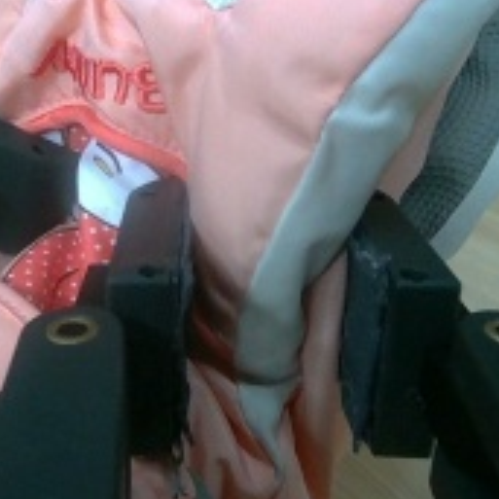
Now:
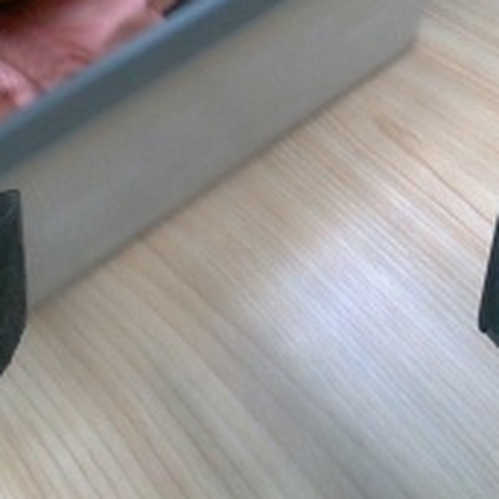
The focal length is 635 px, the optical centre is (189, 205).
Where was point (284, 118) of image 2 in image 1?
hidden
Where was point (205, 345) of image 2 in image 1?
hidden
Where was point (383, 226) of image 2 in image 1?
hidden
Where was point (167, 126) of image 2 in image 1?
hidden
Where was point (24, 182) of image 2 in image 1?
out of view
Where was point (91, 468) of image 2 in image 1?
out of view
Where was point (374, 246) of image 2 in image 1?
hidden
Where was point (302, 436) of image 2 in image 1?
hidden
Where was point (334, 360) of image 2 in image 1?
hidden
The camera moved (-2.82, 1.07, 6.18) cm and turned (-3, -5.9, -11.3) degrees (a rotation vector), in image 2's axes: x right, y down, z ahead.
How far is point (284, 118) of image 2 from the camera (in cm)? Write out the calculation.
In image 1: hidden, so can't triangulate
Depth by eye ≈ 24.5 cm
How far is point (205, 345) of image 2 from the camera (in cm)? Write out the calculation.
In image 1: hidden, so can't triangulate
Depth by eye ≈ 21.2 cm
